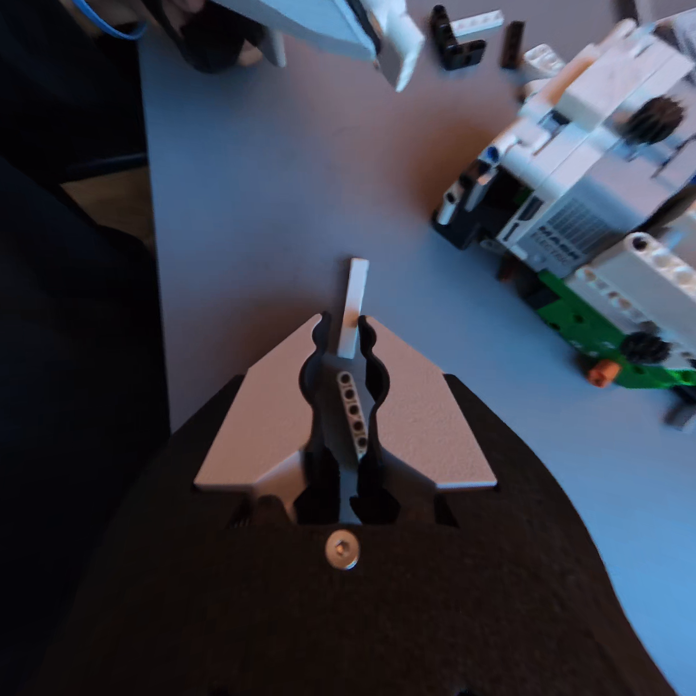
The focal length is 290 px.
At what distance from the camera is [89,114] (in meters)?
0.223

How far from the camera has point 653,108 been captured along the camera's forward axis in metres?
0.092

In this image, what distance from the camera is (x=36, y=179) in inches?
9.24

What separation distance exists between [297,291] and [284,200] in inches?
2.27

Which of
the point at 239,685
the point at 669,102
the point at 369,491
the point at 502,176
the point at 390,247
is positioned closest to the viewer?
the point at 239,685

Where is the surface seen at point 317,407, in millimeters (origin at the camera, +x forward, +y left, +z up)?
(155, 16, -32)

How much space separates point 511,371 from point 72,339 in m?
0.249

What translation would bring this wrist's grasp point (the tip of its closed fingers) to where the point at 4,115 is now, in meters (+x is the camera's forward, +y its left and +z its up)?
(0.050, 0.236, 0.145)

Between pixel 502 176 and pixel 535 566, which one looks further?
pixel 502 176

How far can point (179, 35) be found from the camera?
11.6 centimetres

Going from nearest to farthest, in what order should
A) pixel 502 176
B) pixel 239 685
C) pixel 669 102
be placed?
pixel 239 685 < pixel 669 102 < pixel 502 176

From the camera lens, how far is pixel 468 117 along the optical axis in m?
0.177

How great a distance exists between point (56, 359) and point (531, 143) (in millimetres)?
247

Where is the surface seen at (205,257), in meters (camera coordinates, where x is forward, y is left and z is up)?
(0.170, 0.083, 0.053)

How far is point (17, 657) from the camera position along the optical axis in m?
0.154

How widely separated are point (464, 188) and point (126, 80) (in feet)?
0.875

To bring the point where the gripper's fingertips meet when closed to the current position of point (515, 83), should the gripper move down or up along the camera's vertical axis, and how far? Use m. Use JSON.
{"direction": "up", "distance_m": 0.147}

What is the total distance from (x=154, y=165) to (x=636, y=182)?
23.9cm

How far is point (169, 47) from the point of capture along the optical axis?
0.196 metres

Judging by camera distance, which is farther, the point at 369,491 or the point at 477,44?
the point at 477,44

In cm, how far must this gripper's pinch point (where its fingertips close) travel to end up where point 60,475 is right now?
17.7

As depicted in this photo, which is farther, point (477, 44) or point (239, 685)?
point (477, 44)

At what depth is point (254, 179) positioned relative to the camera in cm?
17.7

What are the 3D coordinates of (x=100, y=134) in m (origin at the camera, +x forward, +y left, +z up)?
(0.234, 0.199, 0.171)

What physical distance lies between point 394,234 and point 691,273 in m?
0.119

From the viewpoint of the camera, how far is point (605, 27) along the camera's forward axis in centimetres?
18.1

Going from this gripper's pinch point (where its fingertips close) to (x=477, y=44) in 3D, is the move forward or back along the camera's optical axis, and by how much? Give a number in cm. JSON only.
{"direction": "forward", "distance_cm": 2.2}
